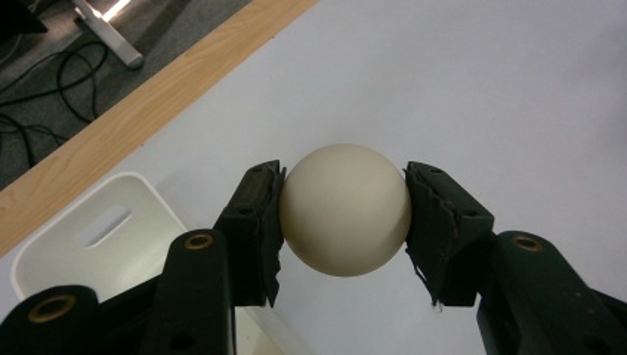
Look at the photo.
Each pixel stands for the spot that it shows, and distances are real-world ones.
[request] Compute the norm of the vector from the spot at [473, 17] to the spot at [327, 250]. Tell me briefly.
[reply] ~0.41 metres
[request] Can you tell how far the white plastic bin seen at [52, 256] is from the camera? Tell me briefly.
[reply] I'd estimate 0.22 metres.
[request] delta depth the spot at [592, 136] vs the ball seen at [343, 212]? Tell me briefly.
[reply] The spot at [592, 136] is 0.22 metres farther back.
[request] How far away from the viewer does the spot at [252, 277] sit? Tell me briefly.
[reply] 0.08 metres or so.
